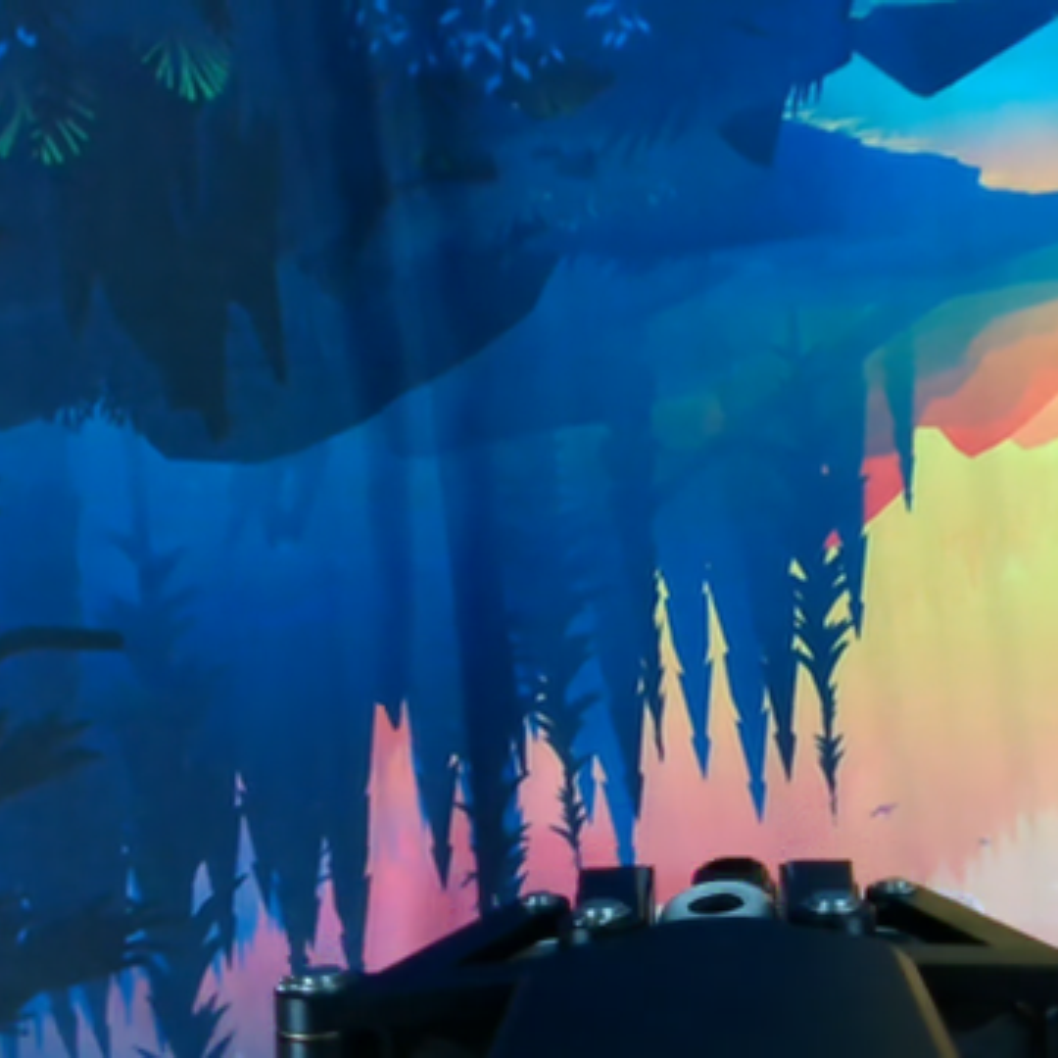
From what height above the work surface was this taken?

47 cm.

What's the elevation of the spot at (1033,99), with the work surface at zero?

0 cm.

